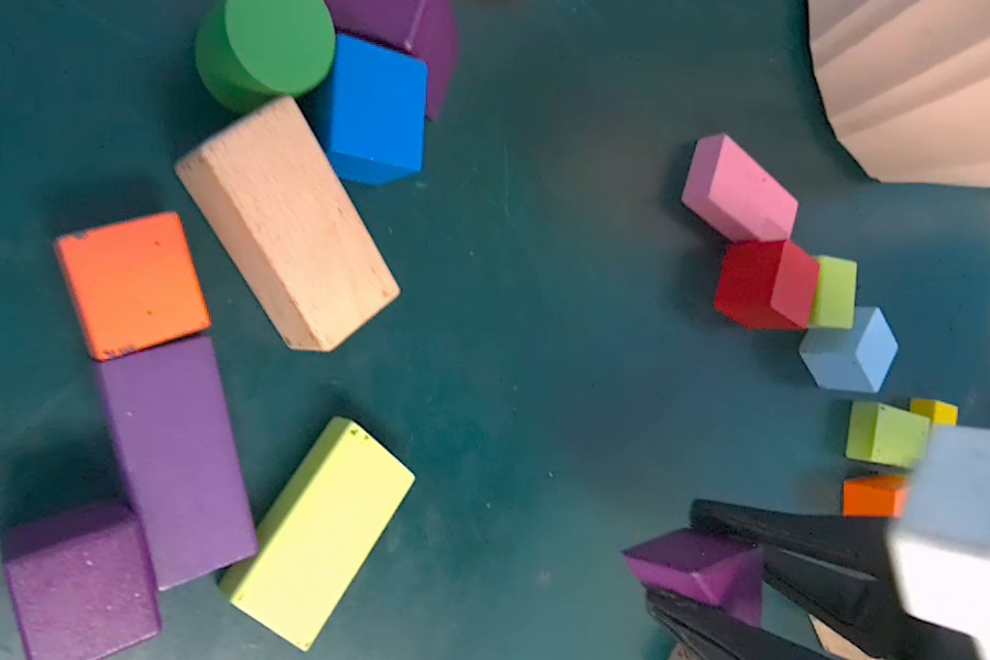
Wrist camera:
> What size is the purple wedge brick near <163, 397> along its longest edge, in cm? Just the number.
6.0
